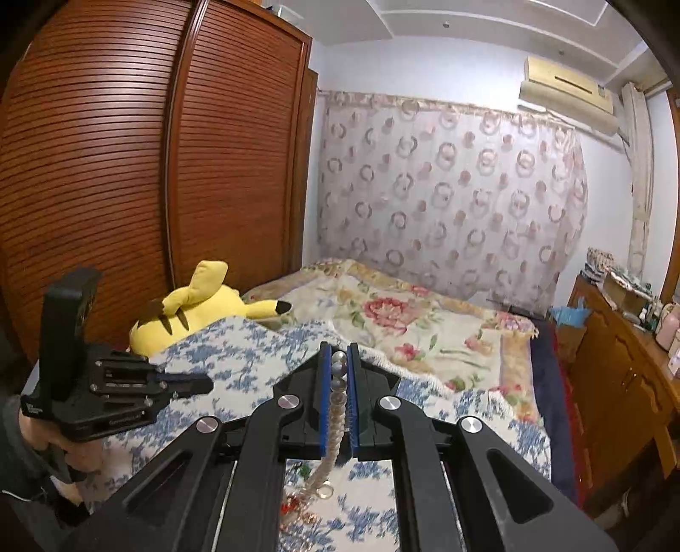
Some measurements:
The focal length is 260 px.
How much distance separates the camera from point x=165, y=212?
76.1cm
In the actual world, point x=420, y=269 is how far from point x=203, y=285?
178.4cm
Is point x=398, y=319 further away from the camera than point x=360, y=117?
no
